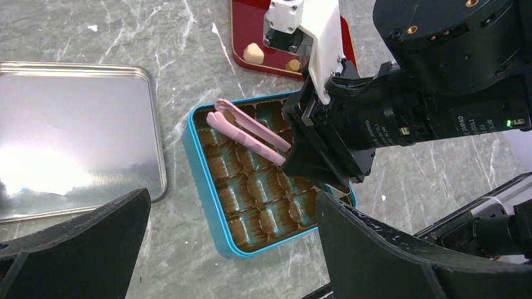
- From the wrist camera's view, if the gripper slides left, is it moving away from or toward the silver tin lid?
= toward
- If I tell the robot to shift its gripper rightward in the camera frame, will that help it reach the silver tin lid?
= no
